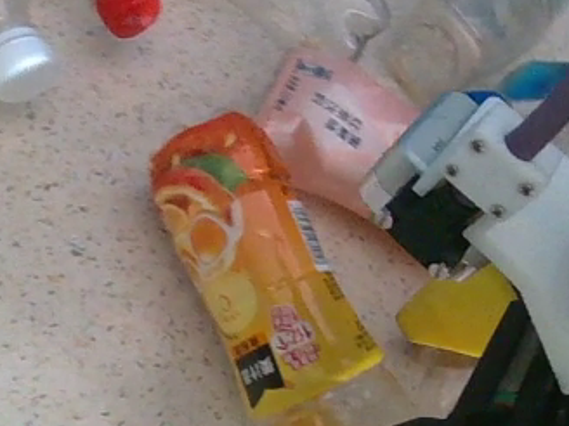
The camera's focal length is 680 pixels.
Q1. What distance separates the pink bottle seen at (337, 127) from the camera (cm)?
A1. It's about 32.8 cm away.

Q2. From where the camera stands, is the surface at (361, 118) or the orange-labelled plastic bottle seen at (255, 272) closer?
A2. The orange-labelled plastic bottle seen at (255, 272) sits closer.

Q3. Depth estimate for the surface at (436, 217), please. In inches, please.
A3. 7.1 in, roughly.

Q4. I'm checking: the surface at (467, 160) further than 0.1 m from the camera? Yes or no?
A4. yes

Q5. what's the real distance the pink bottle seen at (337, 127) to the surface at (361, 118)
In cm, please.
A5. roughly 1.3 cm

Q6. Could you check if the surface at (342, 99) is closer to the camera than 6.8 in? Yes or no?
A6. no

